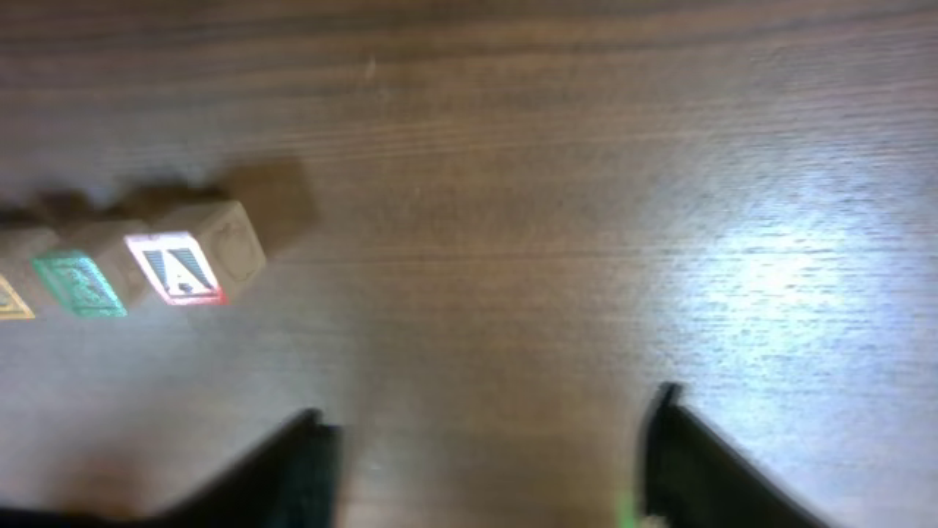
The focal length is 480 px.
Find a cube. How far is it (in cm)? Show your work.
Position in the image: (24, 241)
Edge pixels: (29, 228), (29, 317)
Size in pixels = 317 - 228 = 89 px
True size ≈ 4.1 cm
Distance = focal length · true size / size in pixels = 480 · 4.1 / 89 = 22.1 cm
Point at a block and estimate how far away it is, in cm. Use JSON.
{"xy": [200, 257], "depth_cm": 17.0}
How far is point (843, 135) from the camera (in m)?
0.14
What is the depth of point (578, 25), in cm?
13.8
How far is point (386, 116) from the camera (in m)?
0.16
